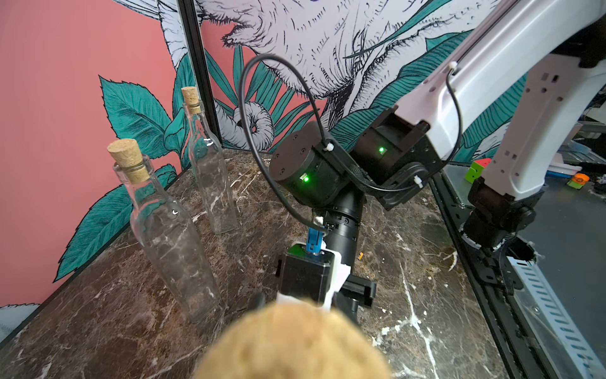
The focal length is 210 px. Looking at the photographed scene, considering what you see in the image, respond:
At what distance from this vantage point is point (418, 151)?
209 mm

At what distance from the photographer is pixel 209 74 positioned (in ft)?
2.29

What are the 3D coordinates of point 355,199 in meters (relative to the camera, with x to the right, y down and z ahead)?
(0.066, 0.017, 0.243)

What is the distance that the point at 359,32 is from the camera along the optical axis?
0.55 m

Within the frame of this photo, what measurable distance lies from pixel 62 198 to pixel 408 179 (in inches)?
22.45

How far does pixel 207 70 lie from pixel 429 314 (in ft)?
2.70

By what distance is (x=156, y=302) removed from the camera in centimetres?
35.5

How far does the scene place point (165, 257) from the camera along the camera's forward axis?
0.775 ft

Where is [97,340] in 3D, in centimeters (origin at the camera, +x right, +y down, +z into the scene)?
(-29.5, 21.7, 31.3)

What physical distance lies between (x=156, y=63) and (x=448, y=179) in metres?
0.85

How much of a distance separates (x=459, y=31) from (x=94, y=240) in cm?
93.3

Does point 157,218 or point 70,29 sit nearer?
point 157,218

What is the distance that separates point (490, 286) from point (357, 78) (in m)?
0.54

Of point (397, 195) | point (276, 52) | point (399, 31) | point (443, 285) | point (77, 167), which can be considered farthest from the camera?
point (276, 52)

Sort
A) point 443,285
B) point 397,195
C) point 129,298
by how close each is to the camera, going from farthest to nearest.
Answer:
1. point 443,285
2. point 129,298
3. point 397,195

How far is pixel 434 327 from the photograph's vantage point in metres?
0.33

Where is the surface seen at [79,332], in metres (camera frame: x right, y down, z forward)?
(-0.330, 0.211, 0.321)

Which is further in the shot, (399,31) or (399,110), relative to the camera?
(399,31)

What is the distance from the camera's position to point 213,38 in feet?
2.08

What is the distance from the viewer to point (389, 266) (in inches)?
16.18

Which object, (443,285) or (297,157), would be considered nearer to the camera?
(297,157)

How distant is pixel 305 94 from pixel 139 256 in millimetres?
577

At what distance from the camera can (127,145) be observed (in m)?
0.19
